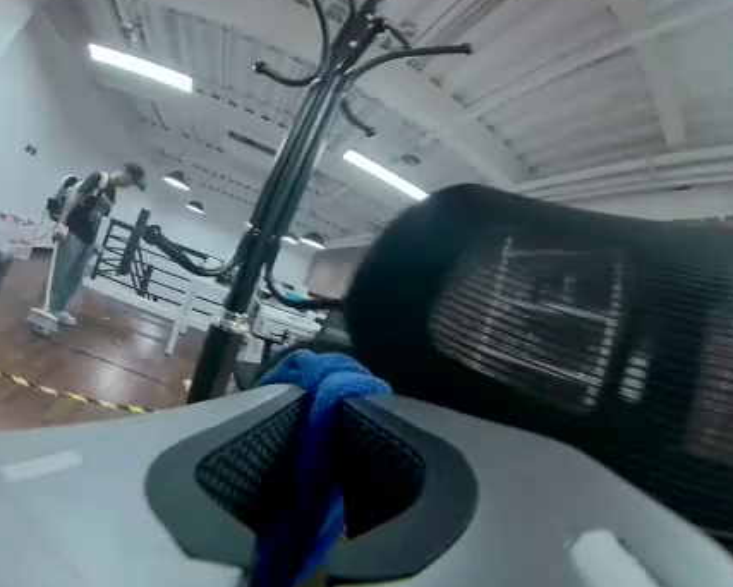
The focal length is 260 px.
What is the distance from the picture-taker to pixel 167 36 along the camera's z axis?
4.628 feet

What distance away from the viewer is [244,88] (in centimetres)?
229.1

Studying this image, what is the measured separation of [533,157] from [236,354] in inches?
125.79

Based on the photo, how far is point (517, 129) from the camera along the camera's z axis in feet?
6.80

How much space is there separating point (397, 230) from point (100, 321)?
3097 mm

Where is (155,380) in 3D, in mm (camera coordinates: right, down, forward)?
(-1528, 705, 1527)

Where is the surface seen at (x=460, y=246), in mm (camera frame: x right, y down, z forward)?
(57, -27, 154)

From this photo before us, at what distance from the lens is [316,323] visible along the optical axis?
2194 mm

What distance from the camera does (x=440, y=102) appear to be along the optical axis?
1.87m

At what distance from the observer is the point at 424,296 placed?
0.509ft

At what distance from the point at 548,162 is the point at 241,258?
3.22 metres

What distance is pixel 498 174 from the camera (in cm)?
233.5

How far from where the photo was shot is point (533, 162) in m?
2.44

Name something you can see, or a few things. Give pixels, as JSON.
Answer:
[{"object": "cloth", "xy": [321, 378]}]

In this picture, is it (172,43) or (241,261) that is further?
(172,43)

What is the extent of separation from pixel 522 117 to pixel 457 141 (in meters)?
0.68

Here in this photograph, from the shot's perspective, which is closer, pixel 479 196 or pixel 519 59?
pixel 479 196

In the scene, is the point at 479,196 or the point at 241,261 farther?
the point at 241,261
